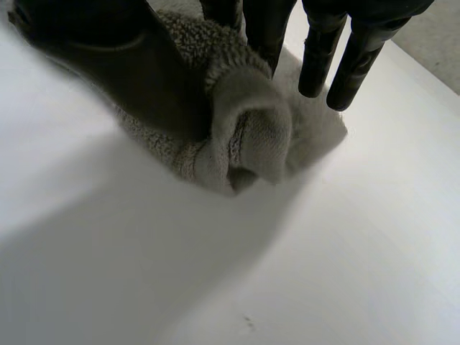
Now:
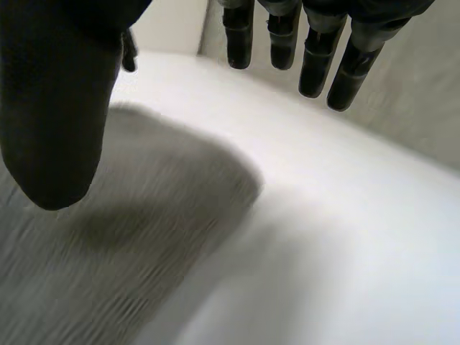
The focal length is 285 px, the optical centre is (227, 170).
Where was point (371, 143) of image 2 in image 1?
out of view
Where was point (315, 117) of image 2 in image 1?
out of view
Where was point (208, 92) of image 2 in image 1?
out of view
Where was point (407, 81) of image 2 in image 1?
out of view
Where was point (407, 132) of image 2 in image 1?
out of view
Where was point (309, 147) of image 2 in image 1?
out of view
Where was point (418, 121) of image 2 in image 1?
out of view
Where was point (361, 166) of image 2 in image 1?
out of view
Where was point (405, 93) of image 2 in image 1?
out of view
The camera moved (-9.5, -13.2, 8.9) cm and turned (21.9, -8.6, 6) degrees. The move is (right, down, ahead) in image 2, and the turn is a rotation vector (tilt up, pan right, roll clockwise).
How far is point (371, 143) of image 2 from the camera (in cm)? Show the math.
Match in image 1: out of view, so can't triangulate
Estimated depth ≈ 58.8 cm
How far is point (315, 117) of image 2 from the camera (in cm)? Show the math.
Match in image 1: out of view, so can't triangulate
Estimated depth ≈ 64.8 cm
